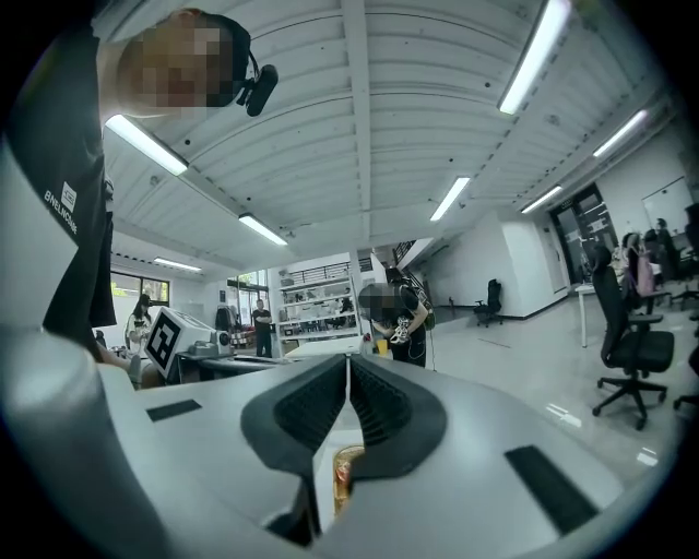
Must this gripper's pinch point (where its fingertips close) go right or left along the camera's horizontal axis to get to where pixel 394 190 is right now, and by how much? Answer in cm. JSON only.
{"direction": "right", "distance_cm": 73.7}

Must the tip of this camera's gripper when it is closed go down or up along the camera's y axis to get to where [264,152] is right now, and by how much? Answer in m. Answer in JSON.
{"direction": "up", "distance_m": 1.397}

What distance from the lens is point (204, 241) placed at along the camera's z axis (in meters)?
2.766

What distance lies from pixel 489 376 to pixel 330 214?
11.263 ft

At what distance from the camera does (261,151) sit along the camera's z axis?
1.391 metres

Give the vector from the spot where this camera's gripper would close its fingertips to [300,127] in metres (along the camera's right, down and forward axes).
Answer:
(-0.472, -1.507, 1.135)

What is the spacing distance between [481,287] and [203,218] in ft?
21.235

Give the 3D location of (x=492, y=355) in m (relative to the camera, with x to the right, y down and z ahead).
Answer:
(2.113, 1.183, 1.855)

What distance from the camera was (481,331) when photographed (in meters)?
2.987

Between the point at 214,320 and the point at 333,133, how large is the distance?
6.337 m

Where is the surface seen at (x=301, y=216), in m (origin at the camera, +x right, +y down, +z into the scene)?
(-0.872, -1.079, 2.824)

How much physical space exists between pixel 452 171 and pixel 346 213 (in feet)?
6.317

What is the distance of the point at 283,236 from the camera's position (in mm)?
3160

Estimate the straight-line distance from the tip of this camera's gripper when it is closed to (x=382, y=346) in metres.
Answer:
3.658

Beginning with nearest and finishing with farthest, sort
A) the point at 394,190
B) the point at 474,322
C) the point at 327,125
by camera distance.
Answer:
the point at 327,125 < the point at 394,190 < the point at 474,322

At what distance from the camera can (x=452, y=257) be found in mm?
4923

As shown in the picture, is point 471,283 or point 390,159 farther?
point 471,283

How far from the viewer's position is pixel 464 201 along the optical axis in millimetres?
2545

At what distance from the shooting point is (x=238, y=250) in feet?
11.642

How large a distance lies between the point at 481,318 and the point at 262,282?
6.805 m

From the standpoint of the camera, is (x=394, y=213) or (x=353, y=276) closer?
(x=394, y=213)

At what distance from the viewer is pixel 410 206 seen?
2.965m

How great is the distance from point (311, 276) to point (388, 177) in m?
3.845

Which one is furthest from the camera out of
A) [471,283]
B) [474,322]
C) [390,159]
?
[471,283]

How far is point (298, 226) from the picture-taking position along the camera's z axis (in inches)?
120.12

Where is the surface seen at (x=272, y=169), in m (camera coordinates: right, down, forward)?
(-0.939, -1.290, 1.682)
